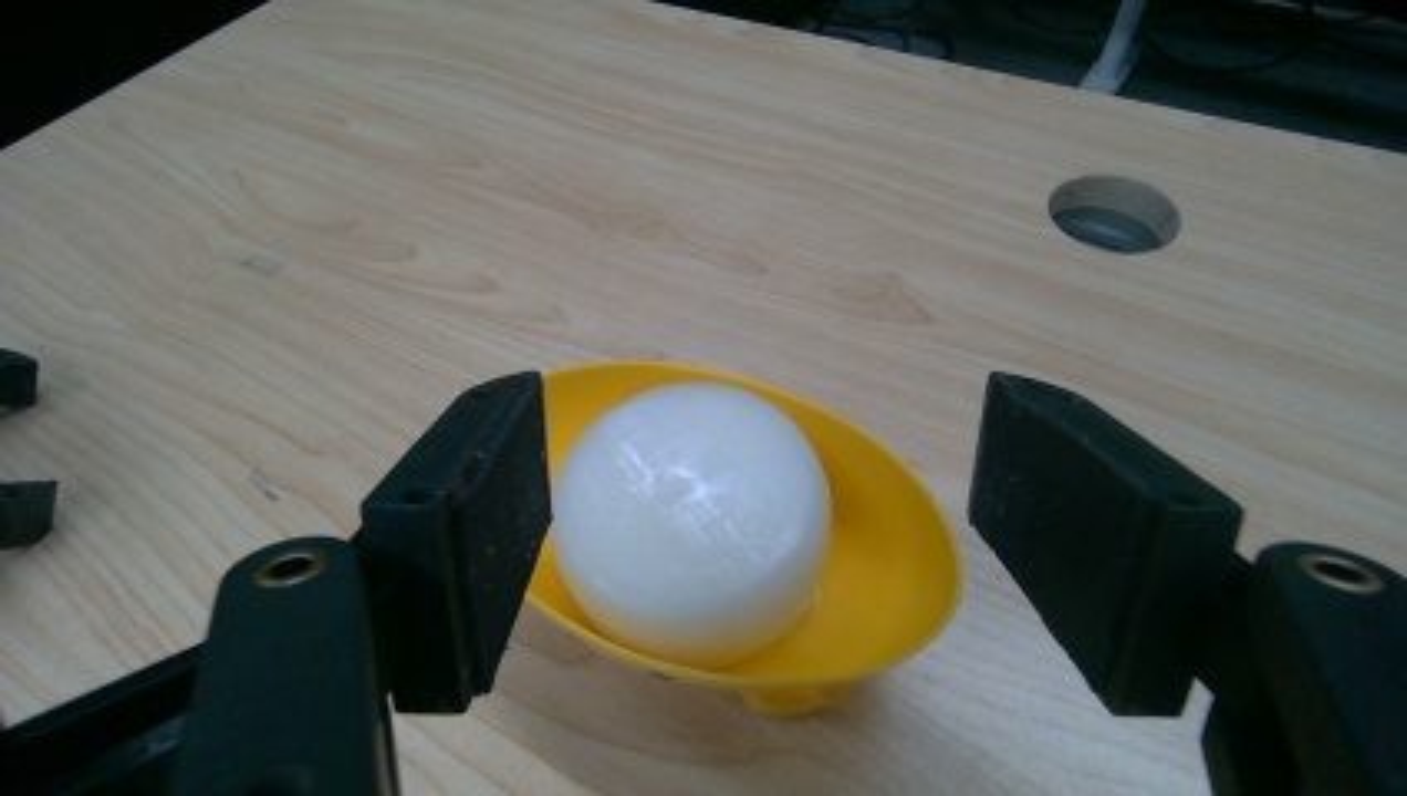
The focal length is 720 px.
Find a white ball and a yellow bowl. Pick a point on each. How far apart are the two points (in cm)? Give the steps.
White ball: pixel (691, 499), depth ≈ 15.9 cm
Yellow bowl: pixel (890, 575), depth ≈ 17.1 cm
Offset across the image ≈ 5.1 cm
Depth offset = 17.1 − 15.9 = 1.2 cm
Straight-line distance = √(offset across the image² + depth offset²) = √(5.1² + 1.2²) = 5.2 cm
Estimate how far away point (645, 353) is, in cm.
27.3
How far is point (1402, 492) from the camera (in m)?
0.21
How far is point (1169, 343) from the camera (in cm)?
25.4
